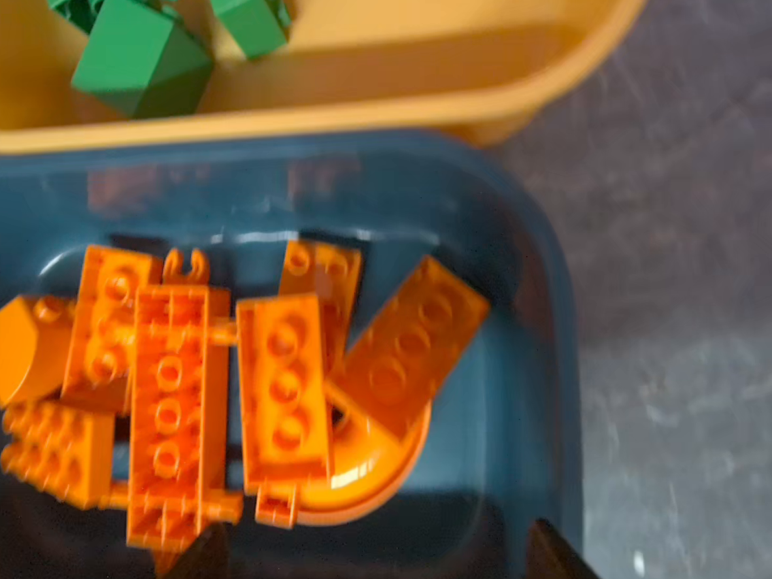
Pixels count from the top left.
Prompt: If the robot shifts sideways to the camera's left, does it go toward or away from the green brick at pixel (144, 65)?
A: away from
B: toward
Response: B

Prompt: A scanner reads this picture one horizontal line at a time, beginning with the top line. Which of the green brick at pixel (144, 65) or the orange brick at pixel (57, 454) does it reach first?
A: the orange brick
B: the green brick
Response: B

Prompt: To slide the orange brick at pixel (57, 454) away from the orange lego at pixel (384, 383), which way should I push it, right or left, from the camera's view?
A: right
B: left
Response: B

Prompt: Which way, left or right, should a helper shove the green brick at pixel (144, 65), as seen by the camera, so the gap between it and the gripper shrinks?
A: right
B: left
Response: A

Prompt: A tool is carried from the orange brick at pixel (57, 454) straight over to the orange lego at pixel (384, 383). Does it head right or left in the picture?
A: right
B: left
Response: A

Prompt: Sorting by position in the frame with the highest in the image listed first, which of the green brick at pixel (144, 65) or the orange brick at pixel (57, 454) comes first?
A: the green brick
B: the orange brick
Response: A

